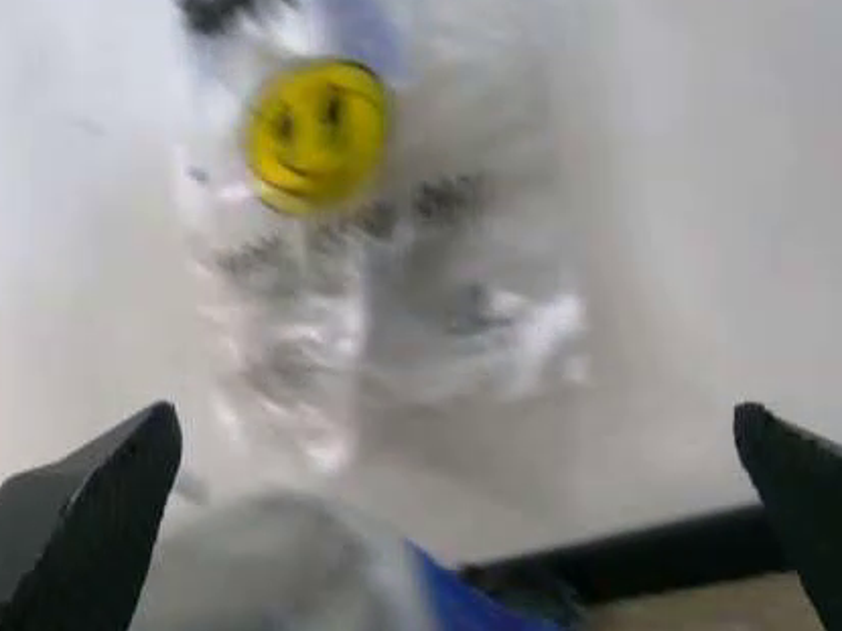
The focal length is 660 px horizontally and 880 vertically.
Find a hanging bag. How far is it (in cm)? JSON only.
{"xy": [331, 185], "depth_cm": 45.1}
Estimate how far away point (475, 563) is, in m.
0.61
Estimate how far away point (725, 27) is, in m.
0.40
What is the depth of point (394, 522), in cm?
62.2
